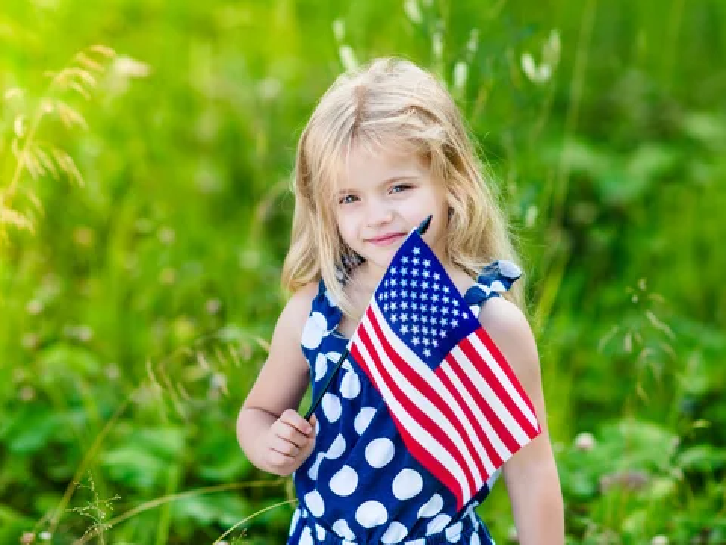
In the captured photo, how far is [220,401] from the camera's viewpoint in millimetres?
2965

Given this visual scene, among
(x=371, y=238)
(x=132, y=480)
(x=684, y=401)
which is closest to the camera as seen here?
(x=371, y=238)

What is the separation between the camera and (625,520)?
8.70 feet

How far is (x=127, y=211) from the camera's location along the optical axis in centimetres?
381

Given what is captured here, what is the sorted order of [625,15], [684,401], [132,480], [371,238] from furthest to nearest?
[625,15]
[684,401]
[132,480]
[371,238]

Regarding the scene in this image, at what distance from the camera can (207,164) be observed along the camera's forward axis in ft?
14.7

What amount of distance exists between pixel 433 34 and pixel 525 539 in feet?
4.37

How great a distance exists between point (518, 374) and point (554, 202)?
274cm

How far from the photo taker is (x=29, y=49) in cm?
463

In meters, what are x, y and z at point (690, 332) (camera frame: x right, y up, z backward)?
(1.11, -0.20, -3.77)

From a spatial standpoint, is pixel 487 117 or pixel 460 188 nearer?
pixel 460 188

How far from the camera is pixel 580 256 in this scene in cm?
442

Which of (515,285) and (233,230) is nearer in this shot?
(515,285)

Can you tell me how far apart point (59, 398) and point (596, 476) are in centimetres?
144

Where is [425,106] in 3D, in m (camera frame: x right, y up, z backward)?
(0.10, 0.28, -1.84)

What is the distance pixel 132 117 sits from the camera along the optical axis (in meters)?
4.50

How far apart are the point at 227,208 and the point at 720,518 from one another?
2.36 metres

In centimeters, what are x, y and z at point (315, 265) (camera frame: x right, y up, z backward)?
(-9, 1, -199)

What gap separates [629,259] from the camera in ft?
14.2

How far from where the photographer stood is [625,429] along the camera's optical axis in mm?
2883

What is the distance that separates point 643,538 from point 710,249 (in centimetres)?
205

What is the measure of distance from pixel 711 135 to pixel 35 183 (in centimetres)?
321

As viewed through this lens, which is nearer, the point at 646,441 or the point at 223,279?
the point at 646,441
